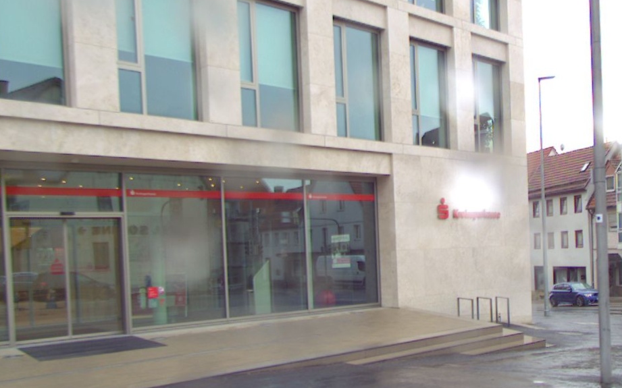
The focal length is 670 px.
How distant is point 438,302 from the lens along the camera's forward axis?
18505 millimetres

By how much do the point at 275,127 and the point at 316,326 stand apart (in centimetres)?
450

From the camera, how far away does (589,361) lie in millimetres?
10129

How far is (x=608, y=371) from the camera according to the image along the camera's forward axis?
823cm

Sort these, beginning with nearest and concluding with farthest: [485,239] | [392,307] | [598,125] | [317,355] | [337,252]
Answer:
[598,125] < [317,355] < [392,307] < [485,239] < [337,252]

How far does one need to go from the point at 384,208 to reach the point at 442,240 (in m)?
2.07

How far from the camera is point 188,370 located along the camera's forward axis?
9172mm

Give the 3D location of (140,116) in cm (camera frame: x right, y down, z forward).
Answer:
(-329, -142, 1356)

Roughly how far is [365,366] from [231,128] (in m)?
6.76

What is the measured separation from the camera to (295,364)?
9.74 m

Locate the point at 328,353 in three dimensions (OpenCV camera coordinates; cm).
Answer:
(27, 236, 1014)

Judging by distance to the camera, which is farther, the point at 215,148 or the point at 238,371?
the point at 215,148

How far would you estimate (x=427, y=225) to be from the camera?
18.5 metres

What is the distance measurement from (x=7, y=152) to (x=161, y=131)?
2845 mm

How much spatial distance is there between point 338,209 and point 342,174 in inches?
1738

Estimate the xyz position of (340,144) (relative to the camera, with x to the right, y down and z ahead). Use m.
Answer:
(0.74, -1.15, 16.77)

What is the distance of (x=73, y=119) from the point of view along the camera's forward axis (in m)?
12.8

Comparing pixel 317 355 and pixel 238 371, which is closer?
pixel 238 371

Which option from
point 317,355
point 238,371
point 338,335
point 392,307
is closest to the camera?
point 238,371

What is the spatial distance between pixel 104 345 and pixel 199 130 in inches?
182

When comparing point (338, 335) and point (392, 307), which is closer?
point (338, 335)

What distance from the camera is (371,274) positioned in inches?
732

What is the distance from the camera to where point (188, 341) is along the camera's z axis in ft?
41.6
